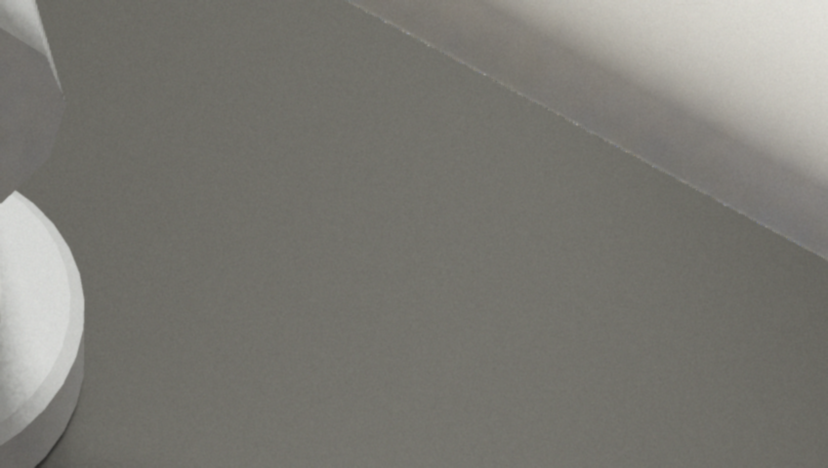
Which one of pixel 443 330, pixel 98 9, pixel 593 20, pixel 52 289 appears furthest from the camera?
pixel 98 9

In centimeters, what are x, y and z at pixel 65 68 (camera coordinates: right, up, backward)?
(-11.7, 5.6, -72.4)

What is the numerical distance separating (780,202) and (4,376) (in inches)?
11.92

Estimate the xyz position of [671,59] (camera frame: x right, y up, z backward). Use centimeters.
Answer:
(4.2, 2.9, -35.4)

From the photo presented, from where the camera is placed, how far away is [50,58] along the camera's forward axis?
0.495 m

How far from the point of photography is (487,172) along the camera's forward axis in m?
0.721

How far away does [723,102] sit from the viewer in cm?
35.8

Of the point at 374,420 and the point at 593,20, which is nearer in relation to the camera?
the point at 593,20

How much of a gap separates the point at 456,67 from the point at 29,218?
0.567 ft

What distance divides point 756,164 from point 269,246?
1.127 feet

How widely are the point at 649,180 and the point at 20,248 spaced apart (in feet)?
0.711

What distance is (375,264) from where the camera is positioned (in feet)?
2.274

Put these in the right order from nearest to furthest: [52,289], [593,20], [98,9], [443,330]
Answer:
1. [593,20]
2. [52,289]
3. [443,330]
4. [98,9]

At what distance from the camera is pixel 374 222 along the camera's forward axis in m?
0.703

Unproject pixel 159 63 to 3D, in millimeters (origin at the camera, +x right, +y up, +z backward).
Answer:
(-86, 58, -730)

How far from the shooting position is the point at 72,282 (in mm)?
635

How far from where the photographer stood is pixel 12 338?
0.620 metres

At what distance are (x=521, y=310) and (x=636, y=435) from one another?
56 millimetres

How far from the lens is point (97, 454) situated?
64.1 centimetres

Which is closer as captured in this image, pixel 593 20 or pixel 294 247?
pixel 593 20

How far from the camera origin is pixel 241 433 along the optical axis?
2.136 ft

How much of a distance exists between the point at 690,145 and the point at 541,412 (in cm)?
30.9

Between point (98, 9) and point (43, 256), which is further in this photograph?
point (98, 9)
